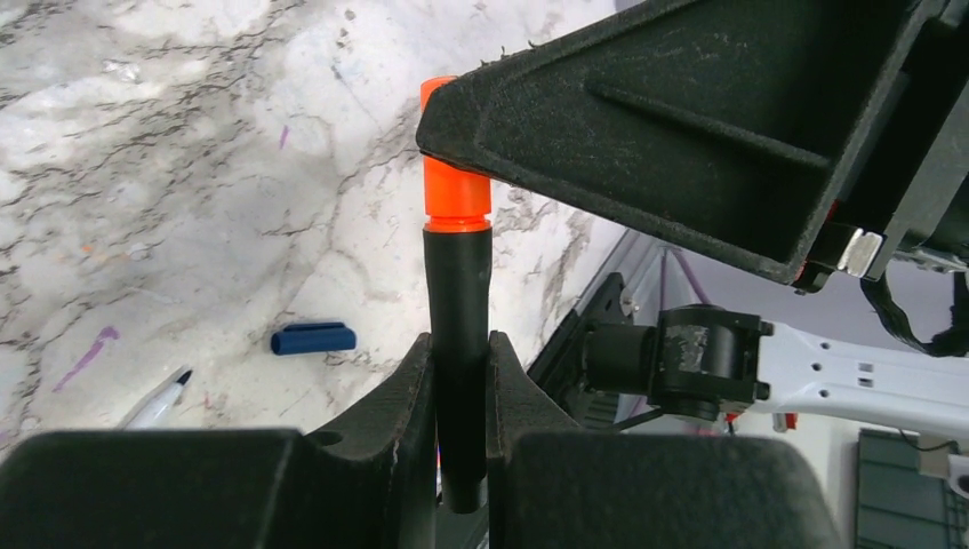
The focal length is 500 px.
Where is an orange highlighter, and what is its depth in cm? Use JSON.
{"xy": [455, 189], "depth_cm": 11.2}
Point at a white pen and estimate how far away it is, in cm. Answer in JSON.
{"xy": [155, 408], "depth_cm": 18.9}
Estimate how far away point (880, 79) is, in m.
0.088
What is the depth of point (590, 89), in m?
0.101
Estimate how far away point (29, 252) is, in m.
0.166
